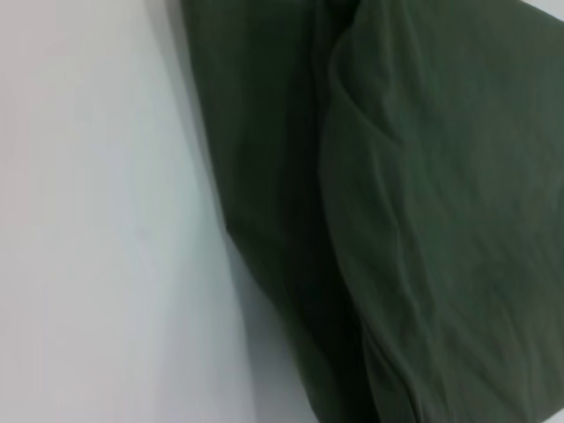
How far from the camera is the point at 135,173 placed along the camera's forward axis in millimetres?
200

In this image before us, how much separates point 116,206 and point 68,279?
3.0cm

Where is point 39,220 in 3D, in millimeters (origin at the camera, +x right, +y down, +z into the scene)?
(-78, 2, 178)

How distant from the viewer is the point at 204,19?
223 mm

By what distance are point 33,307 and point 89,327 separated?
1.9cm

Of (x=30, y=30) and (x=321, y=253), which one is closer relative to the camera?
(x=30, y=30)

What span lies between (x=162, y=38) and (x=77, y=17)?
3.2cm

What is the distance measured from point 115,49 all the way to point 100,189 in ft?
0.18

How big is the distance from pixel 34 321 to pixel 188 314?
53 mm

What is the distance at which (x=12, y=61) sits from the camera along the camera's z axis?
184mm

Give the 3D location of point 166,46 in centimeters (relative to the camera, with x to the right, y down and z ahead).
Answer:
(-4.4, -6.7, 21.5)

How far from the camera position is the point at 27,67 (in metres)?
0.19

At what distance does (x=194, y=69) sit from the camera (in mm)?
216

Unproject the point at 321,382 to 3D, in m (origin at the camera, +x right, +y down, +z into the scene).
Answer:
(0.019, 0.070, 0.223)

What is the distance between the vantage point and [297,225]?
228 millimetres

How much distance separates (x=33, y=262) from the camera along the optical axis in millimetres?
175

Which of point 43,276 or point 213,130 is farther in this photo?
point 213,130

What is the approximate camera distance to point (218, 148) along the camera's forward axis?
0.712ft

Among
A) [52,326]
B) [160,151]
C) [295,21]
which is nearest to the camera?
[52,326]

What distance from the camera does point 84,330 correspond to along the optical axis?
0.590 ft

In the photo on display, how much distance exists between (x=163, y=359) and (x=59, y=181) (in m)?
0.07

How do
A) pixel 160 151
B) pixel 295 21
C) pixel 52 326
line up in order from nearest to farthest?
1. pixel 52 326
2. pixel 160 151
3. pixel 295 21

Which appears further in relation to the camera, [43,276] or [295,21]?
[295,21]
